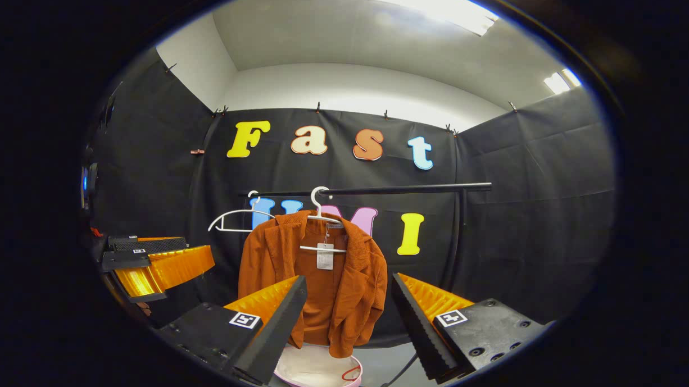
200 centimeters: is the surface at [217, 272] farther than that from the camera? no
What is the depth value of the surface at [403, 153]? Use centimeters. approx. 113.3 centimeters
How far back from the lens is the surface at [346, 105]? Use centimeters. approx. 156.3 centimeters
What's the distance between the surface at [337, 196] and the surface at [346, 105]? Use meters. approx. 1.144 meters
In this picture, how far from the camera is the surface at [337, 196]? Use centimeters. approx. 100.8 centimeters
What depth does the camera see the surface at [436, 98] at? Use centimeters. approx. 176.7 centimeters
